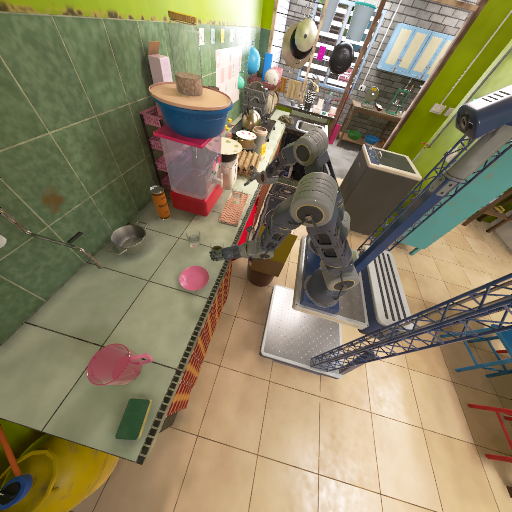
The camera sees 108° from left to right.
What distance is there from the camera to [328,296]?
0.721m

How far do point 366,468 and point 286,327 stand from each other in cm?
96.2

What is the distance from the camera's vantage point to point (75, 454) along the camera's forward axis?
762 millimetres

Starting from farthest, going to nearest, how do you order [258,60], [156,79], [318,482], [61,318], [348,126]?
[348,126] > [258,60] > [318,482] > [156,79] > [61,318]

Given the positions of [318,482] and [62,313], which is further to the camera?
[318,482]

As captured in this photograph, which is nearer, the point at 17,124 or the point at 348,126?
the point at 17,124

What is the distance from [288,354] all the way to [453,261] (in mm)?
2853

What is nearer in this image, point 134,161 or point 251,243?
point 251,243

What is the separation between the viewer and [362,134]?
4639mm

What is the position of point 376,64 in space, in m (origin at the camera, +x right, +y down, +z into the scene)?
(2.433, -3.867, 3.735)

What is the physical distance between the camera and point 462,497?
3.847ft

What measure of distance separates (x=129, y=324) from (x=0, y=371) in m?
0.372

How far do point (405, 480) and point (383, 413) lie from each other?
326mm

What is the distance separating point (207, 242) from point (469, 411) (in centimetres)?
241.3

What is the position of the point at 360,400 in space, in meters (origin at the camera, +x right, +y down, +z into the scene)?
(0.792, 1.096, 1.402)

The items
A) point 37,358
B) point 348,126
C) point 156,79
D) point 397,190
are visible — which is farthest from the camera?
point 348,126

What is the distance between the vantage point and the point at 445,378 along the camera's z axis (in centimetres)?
159.8

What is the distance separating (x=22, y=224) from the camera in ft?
2.019

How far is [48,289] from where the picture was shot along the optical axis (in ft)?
2.466

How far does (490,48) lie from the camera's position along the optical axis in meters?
2.019

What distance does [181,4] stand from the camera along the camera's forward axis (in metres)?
1.006

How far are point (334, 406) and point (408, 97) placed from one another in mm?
5881

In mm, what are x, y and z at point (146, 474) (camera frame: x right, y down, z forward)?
(-610, 1218, 1031)
